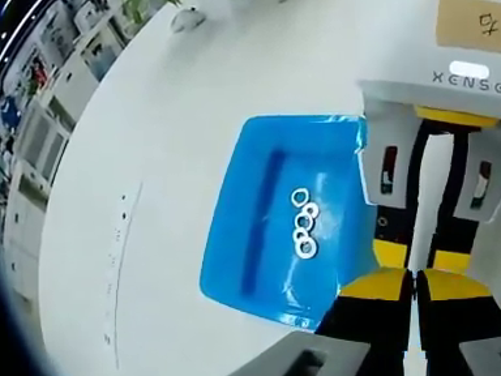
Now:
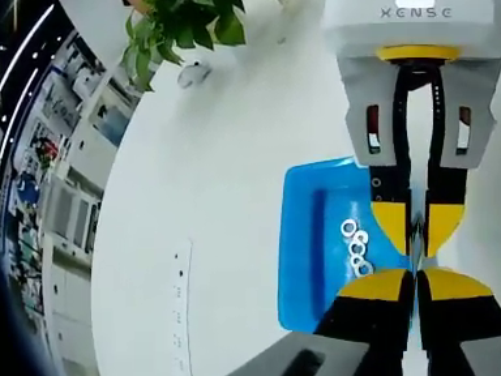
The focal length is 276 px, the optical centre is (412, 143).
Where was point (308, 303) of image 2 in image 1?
[239, 272]
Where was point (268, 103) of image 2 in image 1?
[251, 57]
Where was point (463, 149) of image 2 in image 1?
moved
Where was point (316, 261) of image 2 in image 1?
[258, 229]
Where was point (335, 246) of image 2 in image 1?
[281, 215]
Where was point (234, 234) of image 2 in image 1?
[183, 184]
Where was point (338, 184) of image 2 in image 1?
[300, 148]
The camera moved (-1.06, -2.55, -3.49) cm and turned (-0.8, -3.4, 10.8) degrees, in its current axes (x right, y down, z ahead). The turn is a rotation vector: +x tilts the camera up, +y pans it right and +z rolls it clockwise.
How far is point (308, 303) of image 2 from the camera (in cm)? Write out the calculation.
Match in image 1: (239, 272)
Lens distortion: too large to triangulate
Depth by eye ~ 23.2 cm
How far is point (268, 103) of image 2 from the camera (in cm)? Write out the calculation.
Match in image 1: (251, 57)
Lens distortion: too large to triangulate
Depth by eye ~ 41.3 cm
